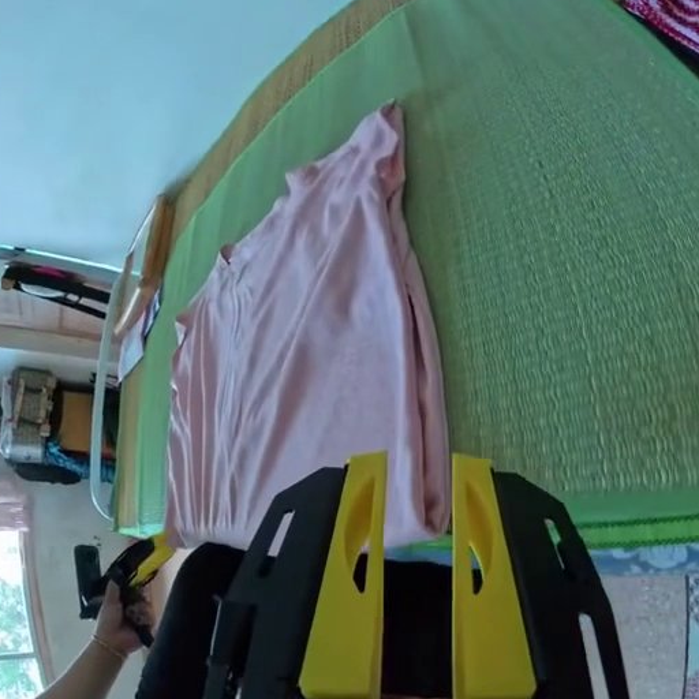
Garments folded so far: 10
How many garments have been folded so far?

10 garments

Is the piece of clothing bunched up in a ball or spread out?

It is spread out fairly flat, with some wrinkles.

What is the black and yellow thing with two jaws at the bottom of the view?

It is a gripper.

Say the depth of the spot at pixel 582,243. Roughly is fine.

Around 285 mm

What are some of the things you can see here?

Pink garment, green mat, black and yellow grippers, window, bags

